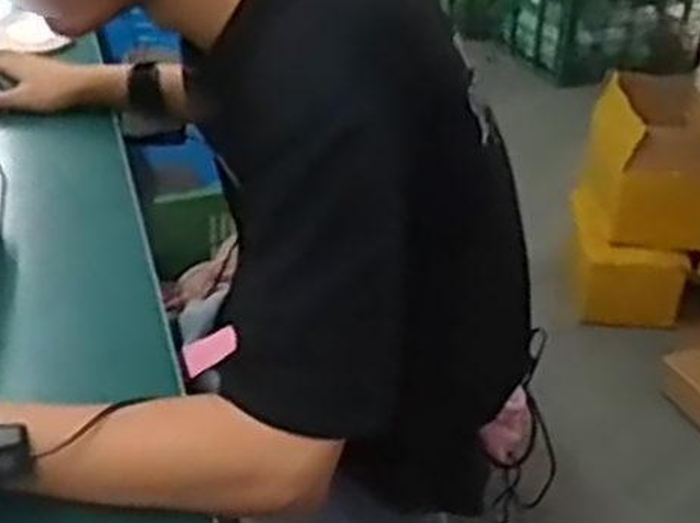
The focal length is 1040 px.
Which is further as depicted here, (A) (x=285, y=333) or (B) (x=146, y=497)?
(A) (x=285, y=333)

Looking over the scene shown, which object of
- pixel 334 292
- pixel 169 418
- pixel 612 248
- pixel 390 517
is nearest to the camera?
pixel 169 418

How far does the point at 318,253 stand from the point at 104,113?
1.864ft

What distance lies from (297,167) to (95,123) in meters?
0.59

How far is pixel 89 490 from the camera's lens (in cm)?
63.5

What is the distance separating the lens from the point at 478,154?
31.39 inches

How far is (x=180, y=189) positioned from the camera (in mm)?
1721

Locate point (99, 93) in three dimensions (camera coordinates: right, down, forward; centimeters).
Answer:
(-27.0, -18.0, 117.1)

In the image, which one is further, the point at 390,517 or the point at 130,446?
the point at 390,517

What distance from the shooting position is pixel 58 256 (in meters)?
1.25

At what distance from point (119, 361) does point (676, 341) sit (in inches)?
49.42

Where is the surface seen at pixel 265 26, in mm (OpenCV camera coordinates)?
(-53, -148, 679)

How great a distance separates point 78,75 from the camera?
1.17 meters

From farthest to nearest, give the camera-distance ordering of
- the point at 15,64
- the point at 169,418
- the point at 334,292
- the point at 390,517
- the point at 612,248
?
the point at 612,248 → the point at 15,64 → the point at 390,517 → the point at 334,292 → the point at 169,418

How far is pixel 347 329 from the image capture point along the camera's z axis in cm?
74.7

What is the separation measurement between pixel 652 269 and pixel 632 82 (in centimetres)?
44.7

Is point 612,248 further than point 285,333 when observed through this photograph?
Yes

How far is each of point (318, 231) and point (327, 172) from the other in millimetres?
50

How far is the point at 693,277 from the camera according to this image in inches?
83.15

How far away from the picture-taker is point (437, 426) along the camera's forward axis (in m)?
0.92

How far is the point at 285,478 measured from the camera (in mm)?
633

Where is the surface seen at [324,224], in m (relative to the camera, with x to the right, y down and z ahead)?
(-0.017, -0.025, 0.707)

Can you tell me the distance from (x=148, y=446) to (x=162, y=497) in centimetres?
3.7
